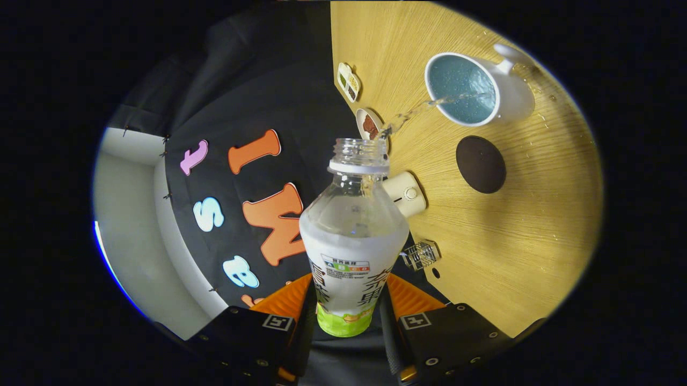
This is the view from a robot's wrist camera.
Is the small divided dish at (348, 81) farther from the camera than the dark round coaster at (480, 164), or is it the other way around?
The small divided dish
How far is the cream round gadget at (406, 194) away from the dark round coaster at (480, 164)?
0.205 meters
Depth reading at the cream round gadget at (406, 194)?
0.387 meters
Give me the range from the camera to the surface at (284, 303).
0.091 meters
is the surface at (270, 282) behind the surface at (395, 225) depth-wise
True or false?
True
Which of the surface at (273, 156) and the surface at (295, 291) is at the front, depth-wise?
The surface at (295, 291)
